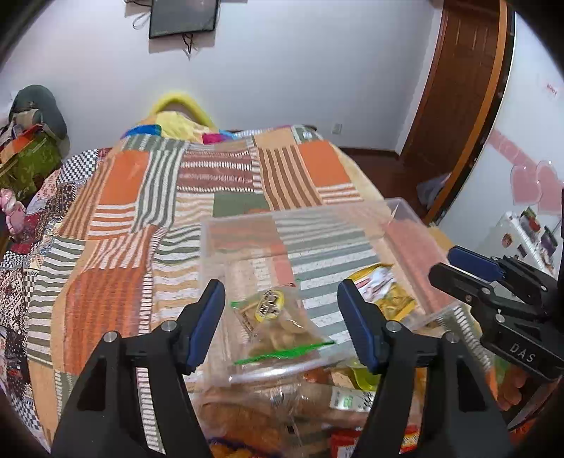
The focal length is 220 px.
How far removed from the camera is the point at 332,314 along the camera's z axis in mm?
218

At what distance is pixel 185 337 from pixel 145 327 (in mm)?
198

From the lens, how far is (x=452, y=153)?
1340 mm

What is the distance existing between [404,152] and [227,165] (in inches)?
82.11

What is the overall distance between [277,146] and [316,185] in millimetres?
182

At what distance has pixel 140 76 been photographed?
33.17 inches

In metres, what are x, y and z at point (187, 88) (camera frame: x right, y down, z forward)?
(-0.588, -0.860, 1.039)

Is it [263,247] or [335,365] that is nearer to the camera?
[335,365]

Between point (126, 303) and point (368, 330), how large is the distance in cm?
28.4

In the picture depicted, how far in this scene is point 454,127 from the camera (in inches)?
49.13

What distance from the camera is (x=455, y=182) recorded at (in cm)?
91.5

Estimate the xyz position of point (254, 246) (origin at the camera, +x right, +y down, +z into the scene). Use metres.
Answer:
(-0.033, 0.021, 0.254)

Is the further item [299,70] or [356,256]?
[299,70]

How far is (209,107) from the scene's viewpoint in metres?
1.191

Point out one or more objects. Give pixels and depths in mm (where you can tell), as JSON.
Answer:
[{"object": "clear plastic bin", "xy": [398, 208]}, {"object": "wooden door", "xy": [458, 88]}, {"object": "green strip", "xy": [285, 354]}, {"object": "yellow snack packet", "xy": [384, 292], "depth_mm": 205}]

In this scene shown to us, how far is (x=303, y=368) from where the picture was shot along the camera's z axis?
4.86 inches

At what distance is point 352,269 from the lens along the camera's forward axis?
0.855ft

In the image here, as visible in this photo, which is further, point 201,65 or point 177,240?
point 201,65
